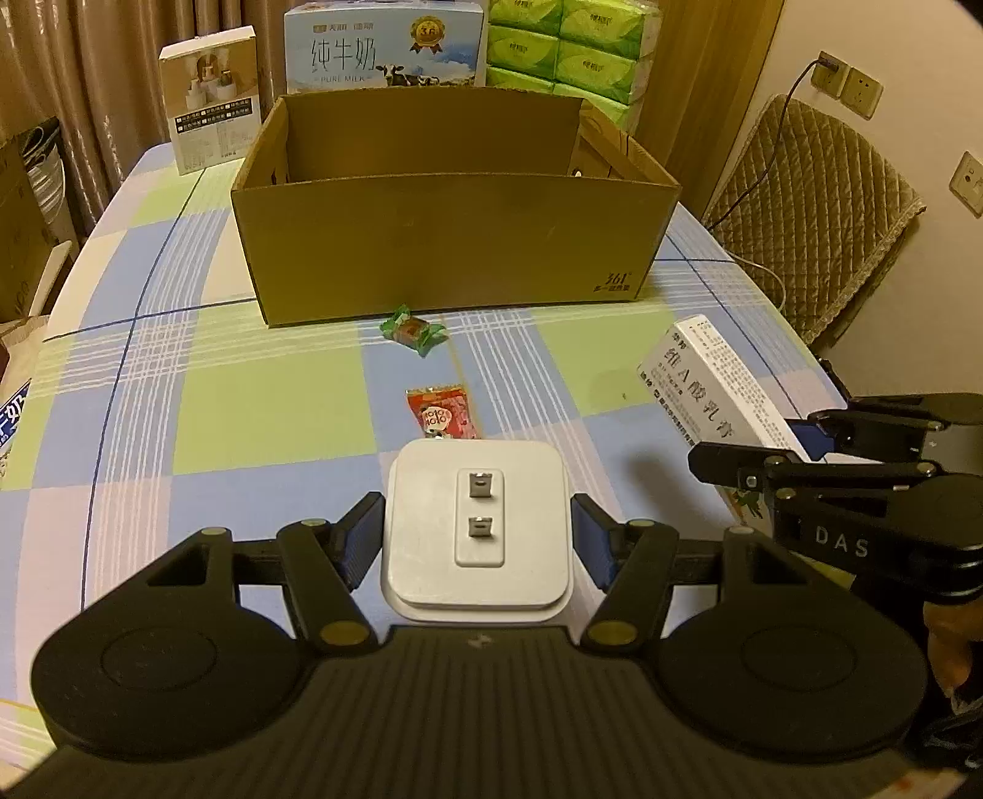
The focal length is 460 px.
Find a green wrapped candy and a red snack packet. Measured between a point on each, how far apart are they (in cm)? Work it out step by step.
Green wrapped candy: at (413, 328), depth ≈ 35.4 cm
Red snack packet: at (441, 415), depth ≈ 31.9 cm
Offset across the image ≈ 7.0 cm
Depth offset = 35.4 − 31.9 = 3.5 cm
Straight-line distance = √(offset across the image² + depth offset²) = √(7.0² + 3.5²) = 7.8 cm
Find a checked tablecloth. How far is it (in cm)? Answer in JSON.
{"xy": [258, 400], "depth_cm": 31.0}
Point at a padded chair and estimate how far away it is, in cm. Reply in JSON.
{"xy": [817, 215], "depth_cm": 68.5}
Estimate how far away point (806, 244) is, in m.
0.724
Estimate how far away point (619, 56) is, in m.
0.535
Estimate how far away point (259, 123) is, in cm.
50.8
